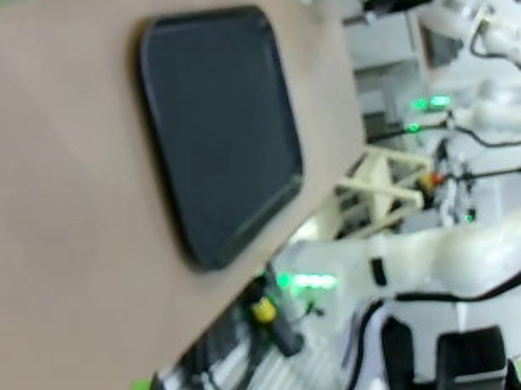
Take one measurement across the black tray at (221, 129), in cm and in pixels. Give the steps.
True size: about 27.4 cm
Edges: (194, 12), (249, 245)
Size in pixels = sqrt((249 - 194)^2 + (245 - 12)^2) = 239 px
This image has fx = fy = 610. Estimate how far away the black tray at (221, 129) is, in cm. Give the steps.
Depth = focal length * true size / size in pixels = 610 * 27.4 / 239 = 69.9 cm
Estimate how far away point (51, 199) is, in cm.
43.7
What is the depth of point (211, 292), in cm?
64.7
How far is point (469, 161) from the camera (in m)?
3.352
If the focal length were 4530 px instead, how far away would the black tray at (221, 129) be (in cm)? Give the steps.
Depth = focal length * true size / size in pixels = 4530 * 27.4 / 239 = 519.3 cm
